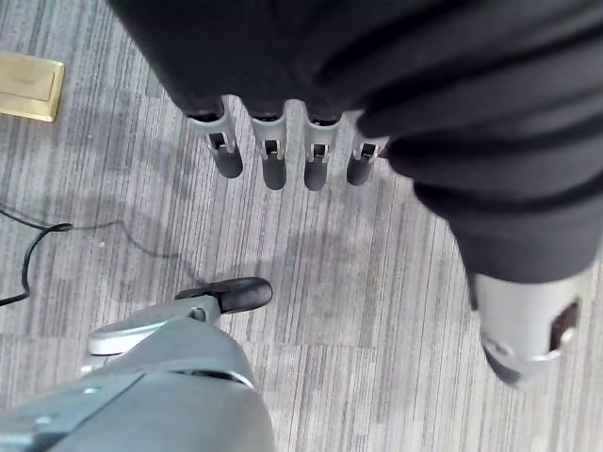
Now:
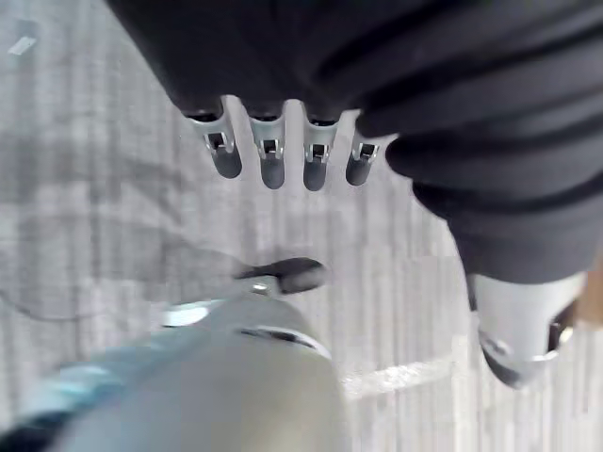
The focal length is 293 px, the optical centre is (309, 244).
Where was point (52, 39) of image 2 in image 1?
hidden
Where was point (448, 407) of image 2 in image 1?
out of view
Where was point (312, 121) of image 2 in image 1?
on the gripper
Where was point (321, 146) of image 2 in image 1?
on the gripper
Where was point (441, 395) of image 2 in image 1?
out of view
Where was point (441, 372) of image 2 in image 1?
out of view
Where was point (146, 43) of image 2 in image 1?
on the gripper
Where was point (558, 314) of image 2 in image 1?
on the gripper
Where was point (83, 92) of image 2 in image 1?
hidden
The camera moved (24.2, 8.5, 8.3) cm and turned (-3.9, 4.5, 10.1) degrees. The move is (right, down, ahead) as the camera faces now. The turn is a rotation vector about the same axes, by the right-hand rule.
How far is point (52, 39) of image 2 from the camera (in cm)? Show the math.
Same point in image 1: hidden, so can't triangulate
Depth by eye ≈ 49.9 cm
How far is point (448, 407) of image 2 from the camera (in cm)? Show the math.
Same point in image 1: out of view, so can't triangulate
Depth by eye ≈ 79.6 cm
